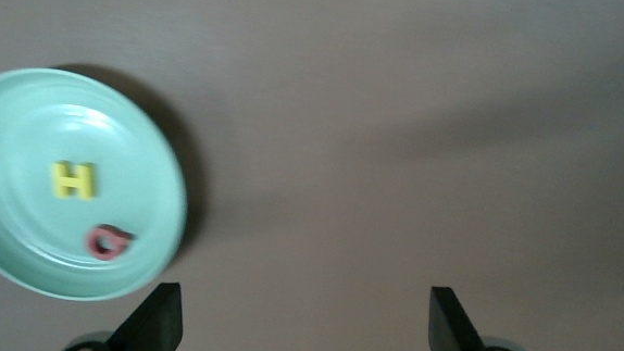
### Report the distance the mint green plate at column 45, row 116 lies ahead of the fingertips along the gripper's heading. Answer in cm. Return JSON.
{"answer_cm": 18.5}

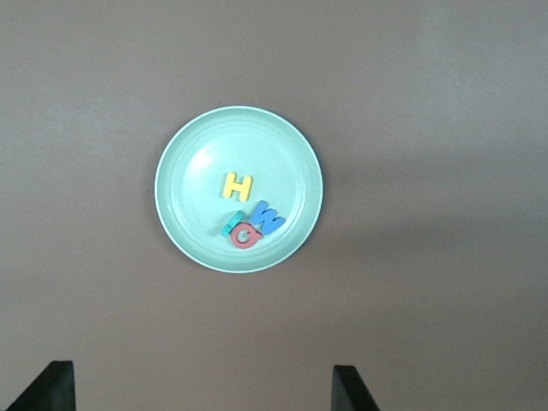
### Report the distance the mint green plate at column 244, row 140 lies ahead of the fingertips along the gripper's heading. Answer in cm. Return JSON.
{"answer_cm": 38.0}

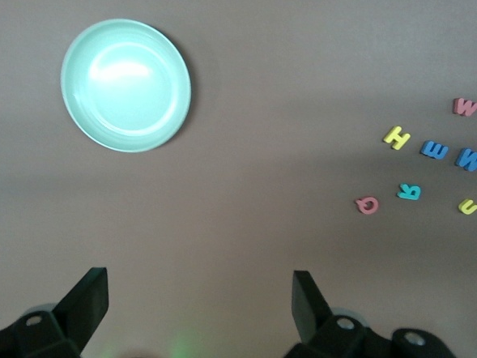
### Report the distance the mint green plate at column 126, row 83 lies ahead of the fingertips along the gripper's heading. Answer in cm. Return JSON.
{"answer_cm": 35.2}

